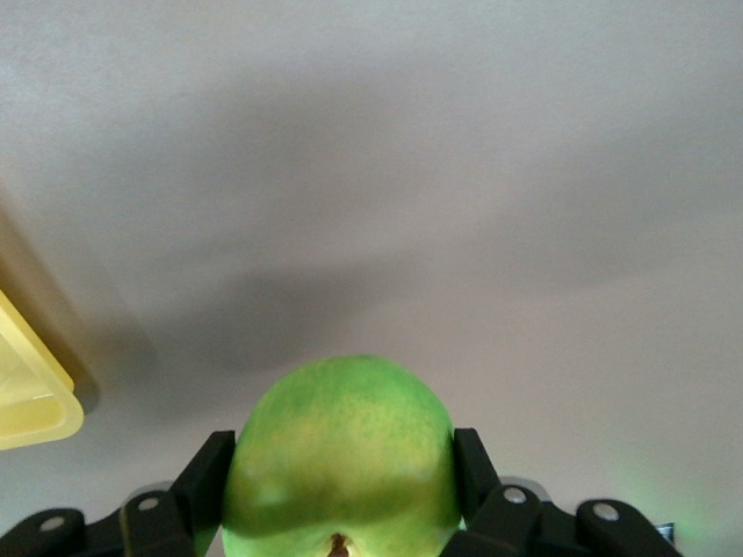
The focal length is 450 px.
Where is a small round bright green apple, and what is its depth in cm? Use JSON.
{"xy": [341, 472], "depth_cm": 12.6}
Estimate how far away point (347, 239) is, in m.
0.300
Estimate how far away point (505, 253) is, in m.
0.305
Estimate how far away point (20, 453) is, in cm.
41.4
